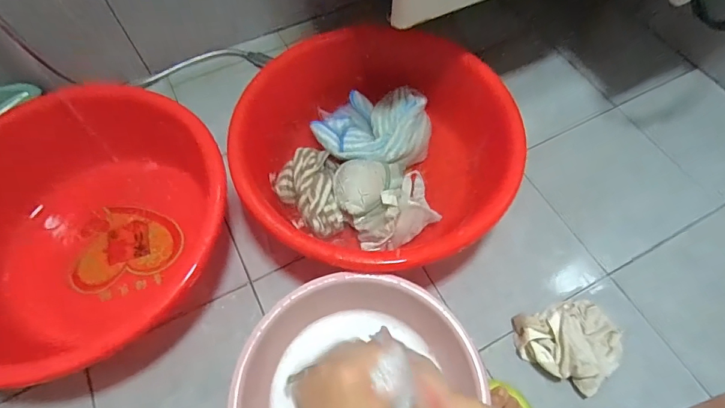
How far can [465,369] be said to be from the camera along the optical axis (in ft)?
1.99

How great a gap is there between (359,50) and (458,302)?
0.57m

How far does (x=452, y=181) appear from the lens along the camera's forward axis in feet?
2.64

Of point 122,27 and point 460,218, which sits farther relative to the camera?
point 122,27

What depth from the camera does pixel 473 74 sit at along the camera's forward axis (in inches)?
32.30

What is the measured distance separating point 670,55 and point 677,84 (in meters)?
0.08

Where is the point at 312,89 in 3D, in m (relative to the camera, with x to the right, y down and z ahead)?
(-0.102, -0.236, 0.860)

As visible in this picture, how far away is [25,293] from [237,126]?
42.9 centimetres

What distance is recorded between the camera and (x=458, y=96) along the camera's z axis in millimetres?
844

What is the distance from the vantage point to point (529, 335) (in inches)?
27.49

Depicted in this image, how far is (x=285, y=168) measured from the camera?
80.1 cm

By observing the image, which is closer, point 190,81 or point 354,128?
point 354,128

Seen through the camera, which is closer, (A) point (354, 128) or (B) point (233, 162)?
(B) point (233, 162)

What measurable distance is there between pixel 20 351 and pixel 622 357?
95.0 centimetres

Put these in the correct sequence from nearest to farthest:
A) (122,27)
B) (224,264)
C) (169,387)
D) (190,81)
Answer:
(169,387)
(224,264)
(122,27)
(190,81)

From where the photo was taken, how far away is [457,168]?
2.644 feet

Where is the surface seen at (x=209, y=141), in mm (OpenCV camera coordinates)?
(-261, -107, 709)

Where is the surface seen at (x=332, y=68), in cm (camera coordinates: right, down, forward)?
(-6.3, -28.7, 87.9)

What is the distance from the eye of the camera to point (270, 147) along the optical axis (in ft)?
2.62

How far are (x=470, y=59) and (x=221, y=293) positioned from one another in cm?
65.5

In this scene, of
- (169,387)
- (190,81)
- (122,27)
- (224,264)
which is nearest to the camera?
(169,387)

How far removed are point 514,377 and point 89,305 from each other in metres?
0.73

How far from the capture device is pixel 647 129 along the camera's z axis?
946mm
